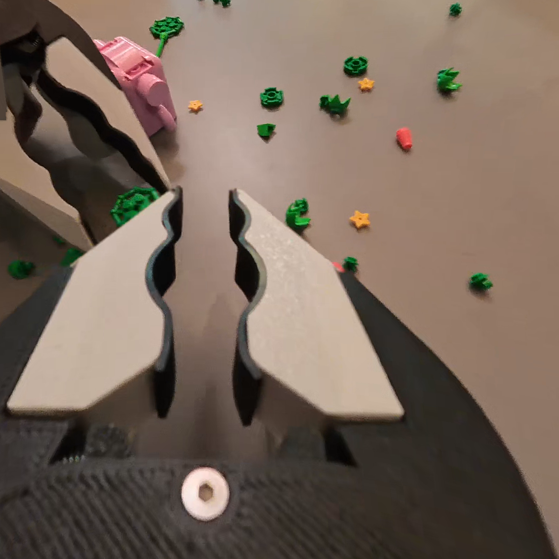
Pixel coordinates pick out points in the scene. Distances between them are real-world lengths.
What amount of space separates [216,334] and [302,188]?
0.318 ft

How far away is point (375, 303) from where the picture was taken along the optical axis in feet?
0.30

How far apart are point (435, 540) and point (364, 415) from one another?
1.9 cm

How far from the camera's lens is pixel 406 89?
0.26 meters

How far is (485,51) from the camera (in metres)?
0.27

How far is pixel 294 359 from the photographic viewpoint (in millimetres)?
77

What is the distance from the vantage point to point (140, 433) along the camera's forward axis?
0.550 ft

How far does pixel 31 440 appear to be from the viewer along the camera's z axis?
0.187 feet

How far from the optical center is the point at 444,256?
8.04 inches

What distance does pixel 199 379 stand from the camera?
0.584 feet

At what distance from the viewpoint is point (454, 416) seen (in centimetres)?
7.3

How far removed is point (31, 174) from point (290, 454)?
171mm

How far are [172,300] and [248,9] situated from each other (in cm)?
27.1

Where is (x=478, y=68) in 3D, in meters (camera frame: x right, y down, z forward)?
(0.125, -0.139, 0.262)

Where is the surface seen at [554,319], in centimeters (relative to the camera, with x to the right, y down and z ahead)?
(11.2, 1.4, 19.1)

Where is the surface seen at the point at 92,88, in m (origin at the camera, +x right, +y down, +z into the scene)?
(-0.101, -0.103, 0.181)
